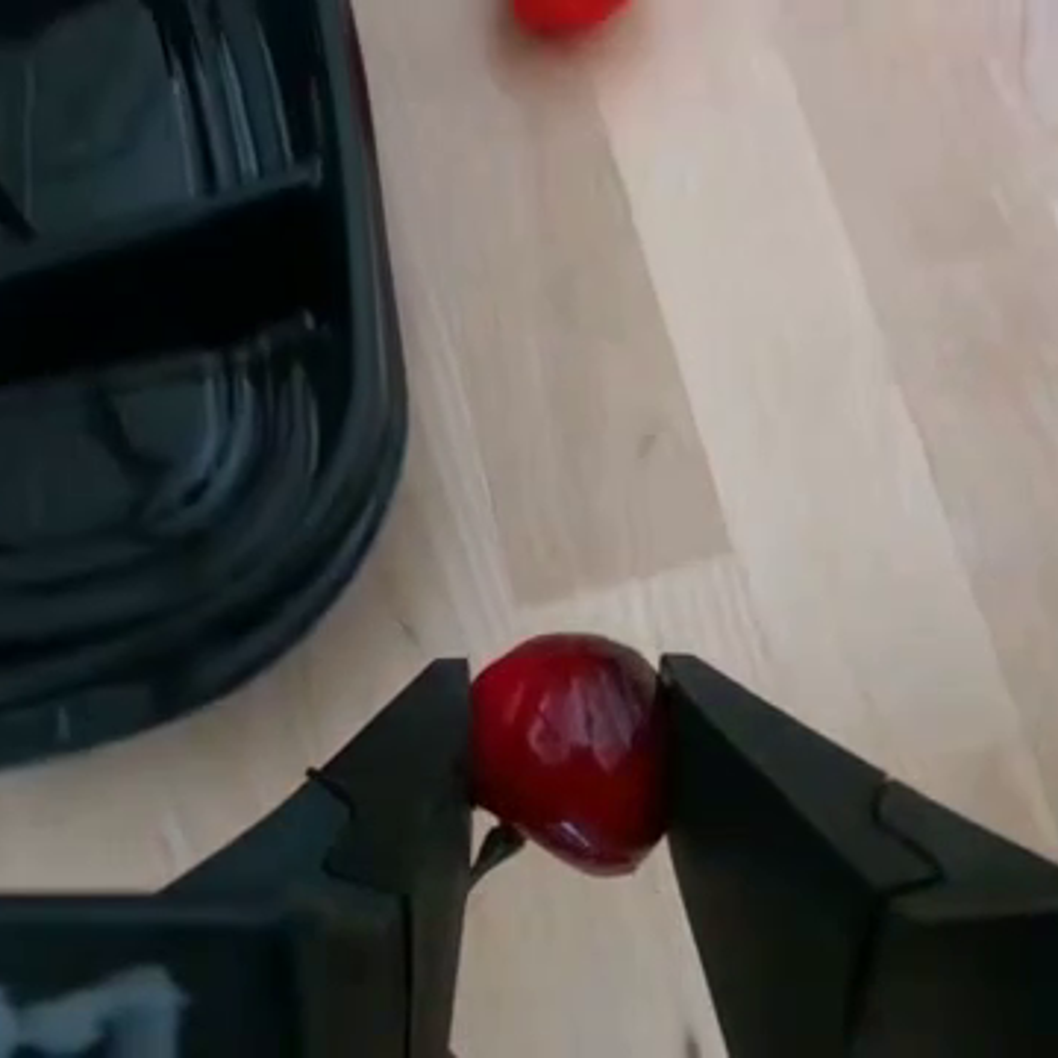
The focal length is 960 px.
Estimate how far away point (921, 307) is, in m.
0.218
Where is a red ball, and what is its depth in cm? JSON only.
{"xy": [568, 703], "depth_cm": 9.6}
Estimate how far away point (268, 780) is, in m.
0.197
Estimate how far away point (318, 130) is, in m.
0.186
